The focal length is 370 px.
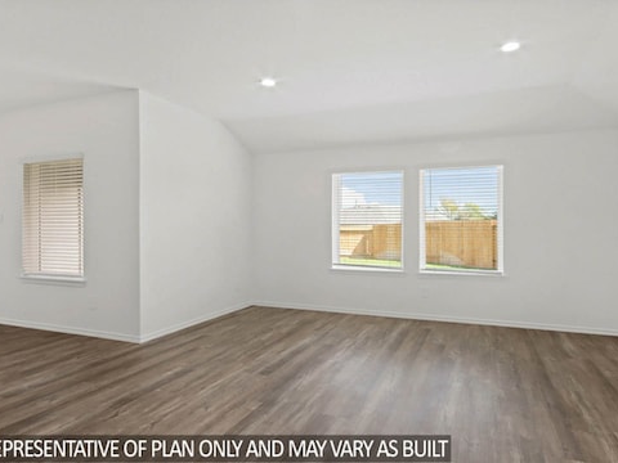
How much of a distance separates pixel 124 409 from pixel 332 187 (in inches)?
162

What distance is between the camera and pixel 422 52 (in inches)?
126

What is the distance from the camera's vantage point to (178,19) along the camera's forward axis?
2857mm

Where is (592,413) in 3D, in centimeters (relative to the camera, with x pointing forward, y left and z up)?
(251, -201, -129)

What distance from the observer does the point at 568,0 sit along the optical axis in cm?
238

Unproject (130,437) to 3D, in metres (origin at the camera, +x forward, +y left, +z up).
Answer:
(2.39, 1.09, -1.27)

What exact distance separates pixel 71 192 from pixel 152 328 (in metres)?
2.00

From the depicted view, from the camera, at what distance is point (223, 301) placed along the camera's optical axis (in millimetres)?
5726

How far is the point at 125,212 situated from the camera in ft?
14.5

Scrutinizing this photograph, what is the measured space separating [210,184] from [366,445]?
13.6ft

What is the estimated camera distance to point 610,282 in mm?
4377

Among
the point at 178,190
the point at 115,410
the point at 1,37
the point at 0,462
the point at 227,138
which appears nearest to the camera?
the point at 0,462

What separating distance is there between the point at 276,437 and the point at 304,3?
2.86 meters

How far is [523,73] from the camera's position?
11.6ft

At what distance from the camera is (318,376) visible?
3.31 meters

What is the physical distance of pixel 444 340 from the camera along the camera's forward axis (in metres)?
4.32

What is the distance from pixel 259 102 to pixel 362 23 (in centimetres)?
219

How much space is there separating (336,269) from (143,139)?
3216mm

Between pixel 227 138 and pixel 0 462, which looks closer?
pixel 0 462

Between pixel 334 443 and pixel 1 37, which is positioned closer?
pixel 334 443

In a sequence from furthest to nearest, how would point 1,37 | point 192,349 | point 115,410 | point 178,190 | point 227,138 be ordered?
point 227,138, point 178,190, point 192,349, point 1,37, point 115,410

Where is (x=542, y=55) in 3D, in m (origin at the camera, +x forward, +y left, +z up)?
(3.16, -2.07, 1.55)

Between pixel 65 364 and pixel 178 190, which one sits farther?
pixel 178 190
